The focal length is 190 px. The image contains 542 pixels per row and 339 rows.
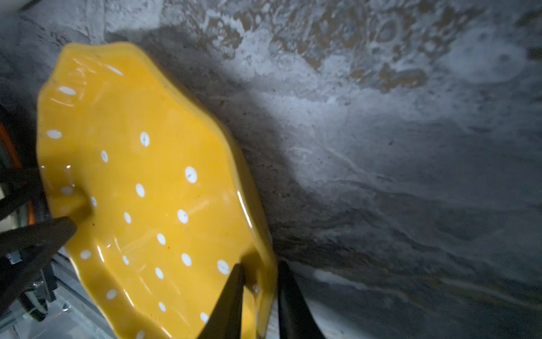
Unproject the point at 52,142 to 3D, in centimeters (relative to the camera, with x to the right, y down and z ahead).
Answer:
(-14.9, -1.5, 13.6)

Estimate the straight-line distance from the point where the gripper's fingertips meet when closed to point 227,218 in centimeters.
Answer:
3.0

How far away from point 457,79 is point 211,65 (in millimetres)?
91

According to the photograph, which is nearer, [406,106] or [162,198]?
[406,106]

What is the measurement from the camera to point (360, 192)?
74 millimetres

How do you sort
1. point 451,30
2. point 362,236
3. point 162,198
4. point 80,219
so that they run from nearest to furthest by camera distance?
point 451,30 → point 362,236 → point 162,198 → point 80,219

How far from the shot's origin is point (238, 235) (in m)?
0.096

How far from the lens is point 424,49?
0.058 meters

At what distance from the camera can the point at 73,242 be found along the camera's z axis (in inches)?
6.25

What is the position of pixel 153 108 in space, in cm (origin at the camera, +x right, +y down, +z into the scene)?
(-5.7, -2.8, 10.2)

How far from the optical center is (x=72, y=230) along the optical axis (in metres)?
0.149

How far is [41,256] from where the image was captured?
0.133 meters

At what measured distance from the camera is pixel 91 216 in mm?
161

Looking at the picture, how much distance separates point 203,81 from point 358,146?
76 millimetres

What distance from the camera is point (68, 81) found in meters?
0.110

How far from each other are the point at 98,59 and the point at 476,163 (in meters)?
0.158

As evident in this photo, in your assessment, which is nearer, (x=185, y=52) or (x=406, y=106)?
(x=406, y=106)

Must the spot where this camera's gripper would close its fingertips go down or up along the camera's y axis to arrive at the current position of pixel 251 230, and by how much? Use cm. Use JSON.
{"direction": "up", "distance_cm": 2.5}

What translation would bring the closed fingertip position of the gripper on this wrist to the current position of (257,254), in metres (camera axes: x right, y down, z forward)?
(-0.001, -0.010, -0.004)

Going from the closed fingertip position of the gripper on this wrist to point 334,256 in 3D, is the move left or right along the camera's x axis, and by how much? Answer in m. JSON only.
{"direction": "right", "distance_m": 0.034}

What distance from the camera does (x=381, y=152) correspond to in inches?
2.69

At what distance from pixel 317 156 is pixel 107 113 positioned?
12.9 centimetres

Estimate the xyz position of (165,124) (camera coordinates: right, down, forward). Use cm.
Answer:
(-5.0, -2.0, 10.1)

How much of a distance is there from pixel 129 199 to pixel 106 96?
63mm

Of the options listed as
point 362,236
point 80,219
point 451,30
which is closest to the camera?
point 451,30

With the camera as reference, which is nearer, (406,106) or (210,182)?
(406,106)

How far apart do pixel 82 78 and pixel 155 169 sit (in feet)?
0.209
